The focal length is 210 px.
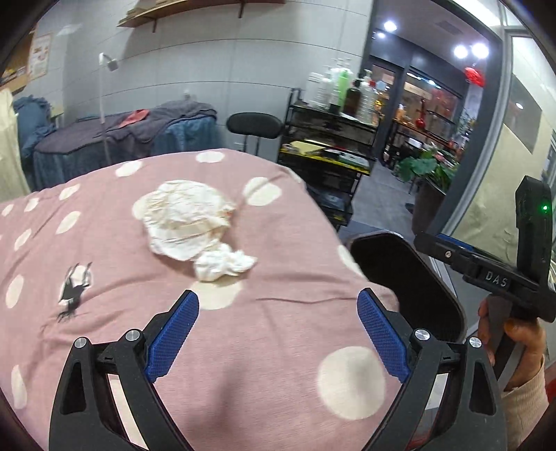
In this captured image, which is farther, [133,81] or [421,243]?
[133,81]

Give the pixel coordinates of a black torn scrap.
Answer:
(73, 290)

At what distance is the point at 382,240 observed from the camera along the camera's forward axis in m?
0.446

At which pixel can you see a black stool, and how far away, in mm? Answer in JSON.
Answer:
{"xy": [254, 125], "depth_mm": 1021}

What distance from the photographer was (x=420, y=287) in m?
0.394

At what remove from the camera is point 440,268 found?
1310 millimetres

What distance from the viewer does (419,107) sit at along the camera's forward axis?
303.9 centimetres

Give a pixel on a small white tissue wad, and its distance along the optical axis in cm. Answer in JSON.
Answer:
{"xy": [224, 264], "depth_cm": 25.1}

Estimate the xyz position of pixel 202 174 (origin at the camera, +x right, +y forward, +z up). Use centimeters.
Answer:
(-14.6, 37.9, 11.1)

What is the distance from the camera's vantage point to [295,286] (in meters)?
0.225

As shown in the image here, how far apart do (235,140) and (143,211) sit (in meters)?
1.145

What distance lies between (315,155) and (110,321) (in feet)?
2.249

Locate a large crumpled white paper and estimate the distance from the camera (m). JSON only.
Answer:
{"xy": [184, 219], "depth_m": 0.272}

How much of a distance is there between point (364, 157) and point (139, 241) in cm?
66.8

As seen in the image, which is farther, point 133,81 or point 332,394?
point 133,81

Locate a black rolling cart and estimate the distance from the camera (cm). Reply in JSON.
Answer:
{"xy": [327, 153], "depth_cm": 65.7}

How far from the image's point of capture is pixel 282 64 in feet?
3.069

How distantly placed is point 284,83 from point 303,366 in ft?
4.256

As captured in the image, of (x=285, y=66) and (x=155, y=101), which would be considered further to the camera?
(x=155, y=101)

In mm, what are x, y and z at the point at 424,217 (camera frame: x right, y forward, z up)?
(1429, 1737, 154)

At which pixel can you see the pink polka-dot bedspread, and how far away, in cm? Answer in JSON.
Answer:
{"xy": [271, 333], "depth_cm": 17.9}

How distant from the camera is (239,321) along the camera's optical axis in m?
0.191

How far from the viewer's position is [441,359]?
0.166ft
